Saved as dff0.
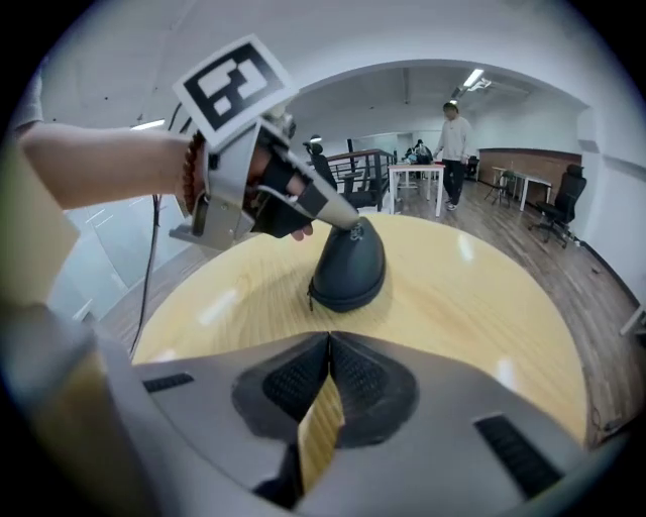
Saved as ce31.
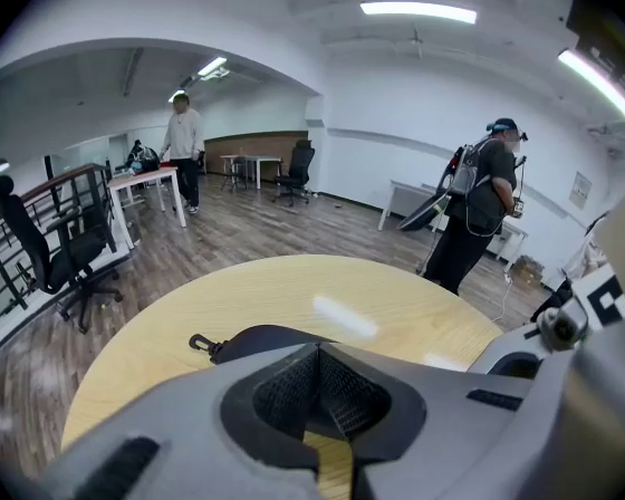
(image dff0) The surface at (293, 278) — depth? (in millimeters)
210
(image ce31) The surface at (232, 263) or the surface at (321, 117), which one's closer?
surface at (232, 263)
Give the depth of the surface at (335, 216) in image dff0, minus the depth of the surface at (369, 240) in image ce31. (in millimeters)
-2013
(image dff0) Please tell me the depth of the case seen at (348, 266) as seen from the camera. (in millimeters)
145
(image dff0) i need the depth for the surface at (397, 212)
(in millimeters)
2382
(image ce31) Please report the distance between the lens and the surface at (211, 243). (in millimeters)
1646
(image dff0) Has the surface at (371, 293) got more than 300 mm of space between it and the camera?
no
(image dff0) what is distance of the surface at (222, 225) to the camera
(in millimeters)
108
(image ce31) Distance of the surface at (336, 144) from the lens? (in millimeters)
3292
